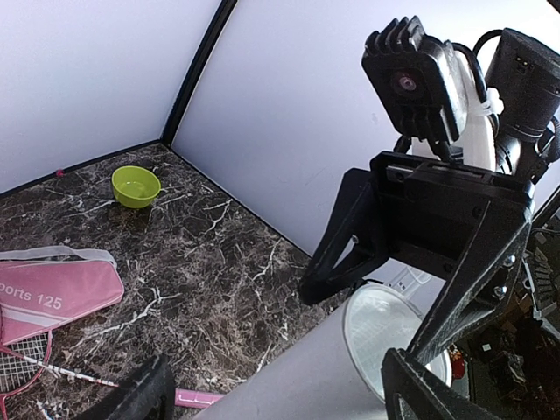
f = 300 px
Find the tube and give the pixel. It may not be in the frame, in which case answer "null". Answer: [306, 376]
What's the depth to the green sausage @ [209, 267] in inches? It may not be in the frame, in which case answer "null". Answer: null
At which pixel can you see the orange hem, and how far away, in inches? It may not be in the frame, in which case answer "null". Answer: null
Please report the distance between the lens and the spot at [380, 239]. Give it in inches. Answer: 7.0 in
